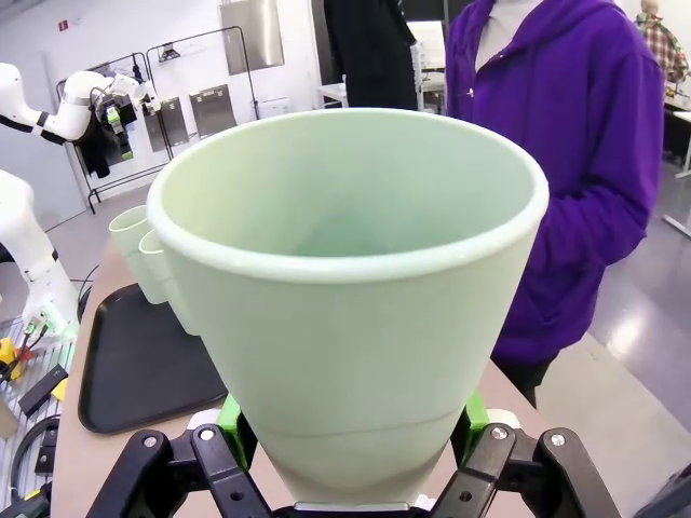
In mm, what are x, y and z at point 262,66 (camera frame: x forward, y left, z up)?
(3743, 950, 2173)

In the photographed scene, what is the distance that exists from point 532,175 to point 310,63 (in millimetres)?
4527

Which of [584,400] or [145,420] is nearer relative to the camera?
[145,420]

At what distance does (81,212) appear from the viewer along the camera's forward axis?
3.546 metres

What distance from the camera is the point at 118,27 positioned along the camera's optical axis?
2866 mm

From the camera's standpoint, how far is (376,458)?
8.8 centimetres

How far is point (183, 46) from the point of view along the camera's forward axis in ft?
10.726

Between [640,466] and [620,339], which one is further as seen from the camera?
[620,339]

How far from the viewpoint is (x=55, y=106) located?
9.575 feet

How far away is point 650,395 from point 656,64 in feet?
4.827

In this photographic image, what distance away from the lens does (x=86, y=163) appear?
3.277 m

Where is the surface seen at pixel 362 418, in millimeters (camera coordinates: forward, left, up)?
(74, -2, -29)

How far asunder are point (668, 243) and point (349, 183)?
9.732 feet

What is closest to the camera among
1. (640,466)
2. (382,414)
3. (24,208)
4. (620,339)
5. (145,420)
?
(382,414)

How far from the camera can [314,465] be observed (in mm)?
93

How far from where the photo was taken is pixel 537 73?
1.487 feet

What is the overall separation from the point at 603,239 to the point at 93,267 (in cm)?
306.9

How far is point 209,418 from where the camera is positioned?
106mm

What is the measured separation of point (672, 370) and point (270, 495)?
1.825 meters

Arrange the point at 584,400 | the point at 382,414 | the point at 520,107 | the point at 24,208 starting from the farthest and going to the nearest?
1. the point at 584,400
2. the point at 24,208
3. the point at 520,107
4. the point at 382,414

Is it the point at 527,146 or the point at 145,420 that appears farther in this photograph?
the point at 527,146

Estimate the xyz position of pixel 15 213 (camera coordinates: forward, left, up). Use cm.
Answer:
(62.2, 73.1, 12.3)

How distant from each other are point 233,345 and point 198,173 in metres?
0.046
